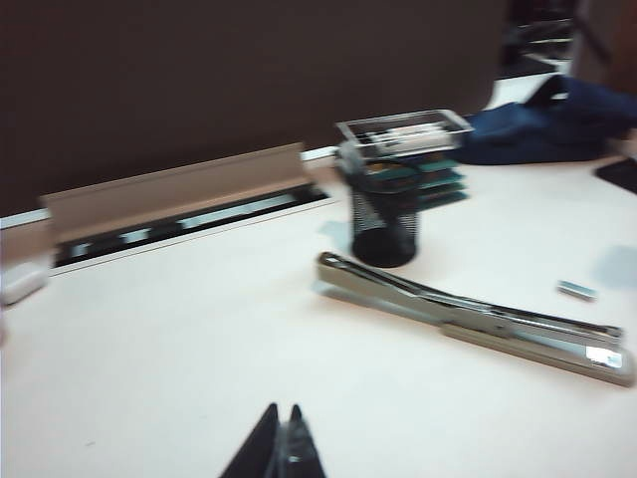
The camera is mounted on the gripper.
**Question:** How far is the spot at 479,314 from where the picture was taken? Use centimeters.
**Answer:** Somewhere near 41.0 centimeters.

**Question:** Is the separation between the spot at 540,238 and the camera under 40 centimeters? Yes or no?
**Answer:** no

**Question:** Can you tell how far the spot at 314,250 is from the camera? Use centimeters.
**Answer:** That's 55.6 centimeters.

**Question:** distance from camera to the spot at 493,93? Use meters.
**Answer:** The camera is 0.866 meters from the spot at 493,93.

